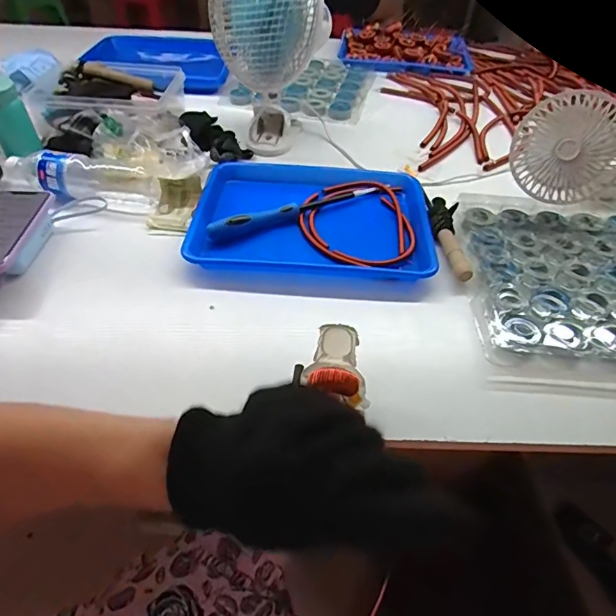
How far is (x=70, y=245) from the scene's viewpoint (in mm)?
605

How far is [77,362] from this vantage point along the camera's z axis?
20.11 inches

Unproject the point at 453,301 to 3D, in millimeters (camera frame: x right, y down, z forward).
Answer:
(184, -8, 557)

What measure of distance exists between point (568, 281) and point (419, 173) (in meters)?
0.323

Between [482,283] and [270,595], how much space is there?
44.4 centimetres

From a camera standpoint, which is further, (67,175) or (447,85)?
(447,85)

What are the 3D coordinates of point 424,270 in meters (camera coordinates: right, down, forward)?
(0.152, -0.049, 0.573)

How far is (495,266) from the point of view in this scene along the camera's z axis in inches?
22.87

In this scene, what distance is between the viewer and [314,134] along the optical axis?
84.6 centimetres

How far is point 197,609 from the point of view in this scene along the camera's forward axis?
43.4cm

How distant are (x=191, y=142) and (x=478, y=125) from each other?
592 millimetres

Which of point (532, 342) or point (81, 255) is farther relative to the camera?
point (81, 255)

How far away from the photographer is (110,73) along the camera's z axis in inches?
33.65

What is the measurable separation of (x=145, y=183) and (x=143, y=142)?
0.260 ft

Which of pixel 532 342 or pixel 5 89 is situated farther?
pixel 5 89

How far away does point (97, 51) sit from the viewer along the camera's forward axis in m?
1.083

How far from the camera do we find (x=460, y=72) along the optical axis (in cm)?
111.1

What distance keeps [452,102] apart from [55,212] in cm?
82.8

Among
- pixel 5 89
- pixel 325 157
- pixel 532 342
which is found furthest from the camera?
pixel 325 157

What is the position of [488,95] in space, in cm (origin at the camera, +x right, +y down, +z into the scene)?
(41.8, -49.4, 102.2)

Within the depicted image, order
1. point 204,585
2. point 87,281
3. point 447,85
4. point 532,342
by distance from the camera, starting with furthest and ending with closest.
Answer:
point 447,85 → point 87,281 → point 532,342 → point 204,585

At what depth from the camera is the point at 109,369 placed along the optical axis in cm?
51.1

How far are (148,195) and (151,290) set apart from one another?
7.43 inches
